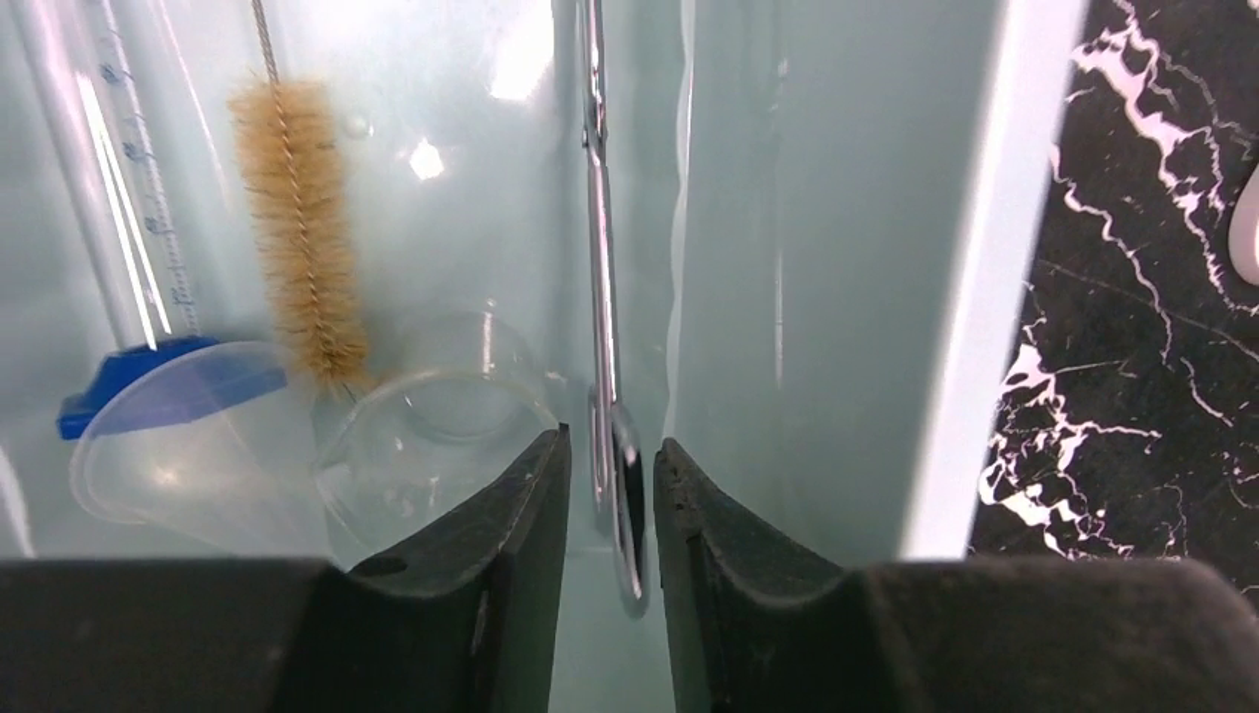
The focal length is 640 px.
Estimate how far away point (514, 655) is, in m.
0.078
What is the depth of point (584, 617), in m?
0.254
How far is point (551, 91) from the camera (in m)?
0.192
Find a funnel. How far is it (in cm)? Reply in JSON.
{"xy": [195, 453], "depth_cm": 18.2}
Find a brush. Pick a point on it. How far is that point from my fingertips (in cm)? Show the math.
Where the fingertips would meet: at (607, 439), depth ≈ 14.9 cm
Brush: at (281, 110), depth ≈ 17.9 cm
Ahead = object depth - fingertip depth = 17.9 - 14.9 = 3.0 cm
Right of the fingertips ≈ -9.2 cm
Down from the fingertips ≈ -8.9 cm
Distance = sqrt(ahead^2 + right^2 + down^2) = sqrt(3.0^2 + (-9.2)^2 + (-8.9)^2) = 13.1 cm
